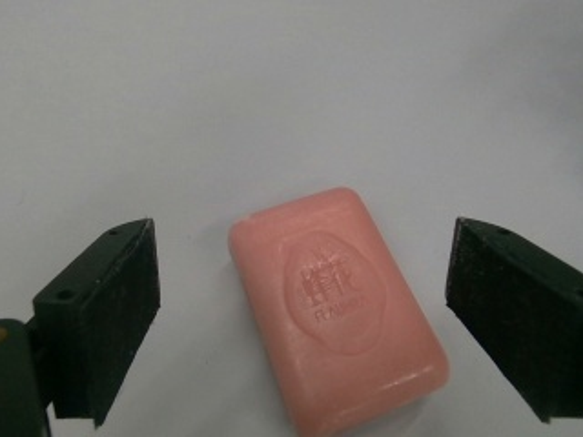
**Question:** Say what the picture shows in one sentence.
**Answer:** A pink bar of soap lies on a light grey surface between the two dark jaws of a gripper.

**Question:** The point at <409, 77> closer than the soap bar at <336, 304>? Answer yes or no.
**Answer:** no

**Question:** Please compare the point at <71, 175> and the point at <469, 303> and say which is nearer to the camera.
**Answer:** the point at <469, 303>

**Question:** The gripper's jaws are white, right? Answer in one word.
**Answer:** Black

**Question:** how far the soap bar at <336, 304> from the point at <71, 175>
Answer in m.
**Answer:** 0.136 metres

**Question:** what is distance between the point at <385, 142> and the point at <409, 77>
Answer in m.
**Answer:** 0.048 metres

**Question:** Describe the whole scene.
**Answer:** A pinkish bar of soap with rounded corners and an embossed oval design lies on a plain, pale grey surface. Two dark gripper jaws reach in from the left and right edges, on either side of the soap. Nothing else is on the surface in view.

